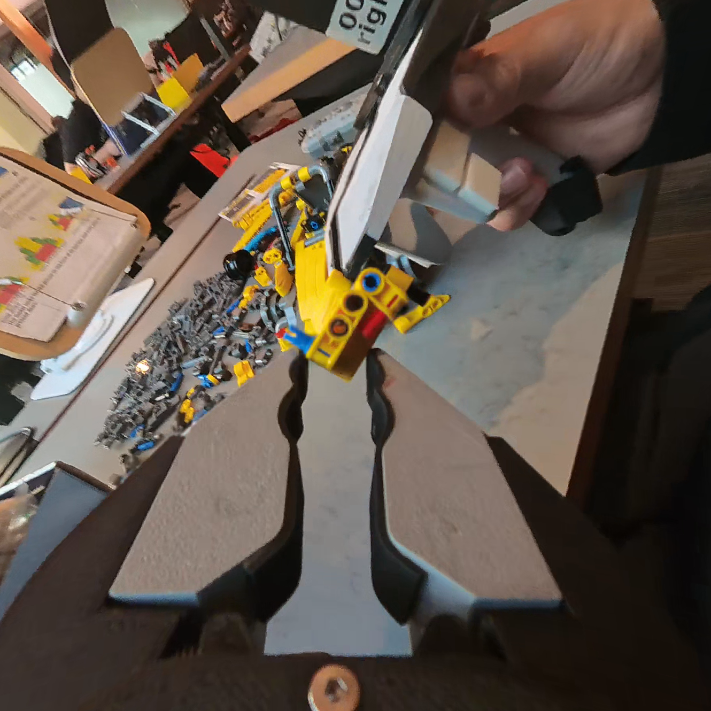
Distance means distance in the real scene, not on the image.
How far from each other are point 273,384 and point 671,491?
0.23m

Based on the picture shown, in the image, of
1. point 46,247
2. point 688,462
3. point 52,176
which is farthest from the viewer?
point 52,176

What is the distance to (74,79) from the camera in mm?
1698

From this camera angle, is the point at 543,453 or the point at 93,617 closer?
the point at 93,617

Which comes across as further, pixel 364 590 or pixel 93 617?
pixel 364 590

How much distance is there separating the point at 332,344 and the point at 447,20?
125 millimetres

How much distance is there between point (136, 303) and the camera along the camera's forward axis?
2.131ft

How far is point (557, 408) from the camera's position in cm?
19.9

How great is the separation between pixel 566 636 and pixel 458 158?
167 mm

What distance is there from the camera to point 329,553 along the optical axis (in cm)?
20.8

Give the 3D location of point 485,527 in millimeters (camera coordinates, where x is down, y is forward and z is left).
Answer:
(30, 73, -22)

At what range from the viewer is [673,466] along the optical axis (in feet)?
0.76

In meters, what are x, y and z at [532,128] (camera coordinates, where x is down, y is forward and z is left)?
(-0.109, 0.224, -0.085)

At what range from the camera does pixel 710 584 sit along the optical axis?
0.478 ft

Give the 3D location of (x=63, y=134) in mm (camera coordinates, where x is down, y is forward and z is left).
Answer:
(-1090, 2204, 1465)

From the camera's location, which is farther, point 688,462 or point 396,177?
point 688,462

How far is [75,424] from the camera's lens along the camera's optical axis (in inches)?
19.29

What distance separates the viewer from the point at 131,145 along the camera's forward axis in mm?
1987

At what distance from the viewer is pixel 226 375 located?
14.44 inches

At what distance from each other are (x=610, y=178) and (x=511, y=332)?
0.12 m

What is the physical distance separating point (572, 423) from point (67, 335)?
534 mm

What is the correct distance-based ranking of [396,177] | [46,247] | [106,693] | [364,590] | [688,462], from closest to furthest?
1. [106,693]
2. [396,177]
3. [364,590]
4. [688,462]
5. [46,247]

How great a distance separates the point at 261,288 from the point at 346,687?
16.99 inches
